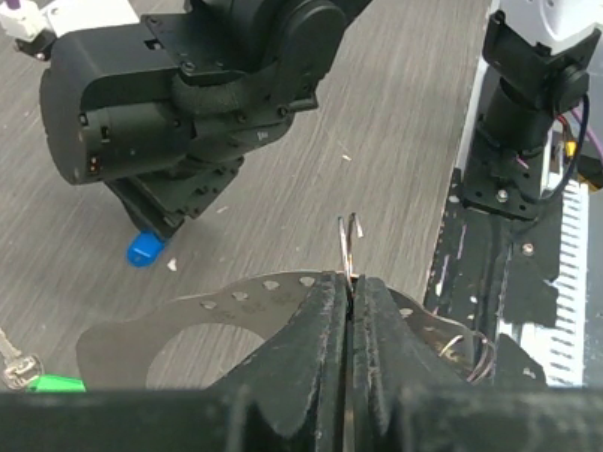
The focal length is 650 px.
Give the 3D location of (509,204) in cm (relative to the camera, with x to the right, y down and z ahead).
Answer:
(18.5, -1.9, 55.8)

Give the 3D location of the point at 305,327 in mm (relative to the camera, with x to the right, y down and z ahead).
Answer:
(1, 17, 108)

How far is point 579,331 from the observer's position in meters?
0.495

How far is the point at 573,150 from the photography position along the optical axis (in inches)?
24.14

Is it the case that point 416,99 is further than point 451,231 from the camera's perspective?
Yes

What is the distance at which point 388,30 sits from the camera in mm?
706

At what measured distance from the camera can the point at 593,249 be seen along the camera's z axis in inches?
21.44

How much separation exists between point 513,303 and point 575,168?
0.588ft

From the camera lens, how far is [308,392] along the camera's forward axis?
8.0cm

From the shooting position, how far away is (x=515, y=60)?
50.8 cm

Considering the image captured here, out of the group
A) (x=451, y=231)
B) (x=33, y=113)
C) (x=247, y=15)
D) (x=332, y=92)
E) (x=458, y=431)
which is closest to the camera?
(x=458, y=431)

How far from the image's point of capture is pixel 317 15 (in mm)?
289

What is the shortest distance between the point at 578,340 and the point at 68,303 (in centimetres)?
38.2

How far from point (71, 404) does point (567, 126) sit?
2.187ft

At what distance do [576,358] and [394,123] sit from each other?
0.270 m

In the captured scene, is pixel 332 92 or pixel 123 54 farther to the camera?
pixel 332 92

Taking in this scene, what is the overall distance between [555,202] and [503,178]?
2.13 inches

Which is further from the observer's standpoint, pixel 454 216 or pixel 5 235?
pixel 454 216

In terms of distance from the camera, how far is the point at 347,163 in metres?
0.578

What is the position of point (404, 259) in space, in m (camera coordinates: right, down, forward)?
(0.085, 0.027, 0.523)

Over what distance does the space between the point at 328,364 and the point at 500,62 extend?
48.4 centimetres

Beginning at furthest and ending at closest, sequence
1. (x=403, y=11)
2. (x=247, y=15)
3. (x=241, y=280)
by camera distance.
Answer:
1. (x=403, y=11)
2. (x=241, y=280)
3. (x=247, y=15)

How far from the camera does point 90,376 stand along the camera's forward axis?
444 mm
